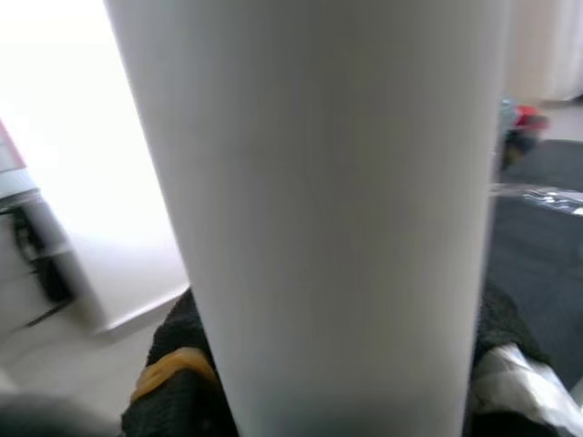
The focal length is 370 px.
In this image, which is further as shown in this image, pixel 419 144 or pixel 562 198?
pixel 562 198

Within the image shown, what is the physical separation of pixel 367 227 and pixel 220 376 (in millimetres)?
37

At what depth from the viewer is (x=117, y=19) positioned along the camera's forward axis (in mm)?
46

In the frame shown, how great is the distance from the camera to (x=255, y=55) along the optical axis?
0.127ft

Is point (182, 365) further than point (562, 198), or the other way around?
point (562, 198)

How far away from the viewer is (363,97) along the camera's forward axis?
4.1cm

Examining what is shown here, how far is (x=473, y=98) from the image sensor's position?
0.150 ft

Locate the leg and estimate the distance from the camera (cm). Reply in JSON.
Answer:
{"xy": [319, 219], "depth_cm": 4.7}

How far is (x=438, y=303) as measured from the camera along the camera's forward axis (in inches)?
2.22

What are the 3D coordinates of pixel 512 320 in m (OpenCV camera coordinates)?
(0.040, 0.019, 0.066)

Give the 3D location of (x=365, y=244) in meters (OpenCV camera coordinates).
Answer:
(0.010, 0.004, 0.048)

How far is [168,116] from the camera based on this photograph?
0.155ft

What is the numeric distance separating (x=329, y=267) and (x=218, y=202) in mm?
17

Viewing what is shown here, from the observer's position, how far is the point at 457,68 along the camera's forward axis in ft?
0.141

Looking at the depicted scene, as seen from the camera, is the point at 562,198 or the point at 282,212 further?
the point at 562,198

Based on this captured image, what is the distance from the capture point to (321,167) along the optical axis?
0.044m
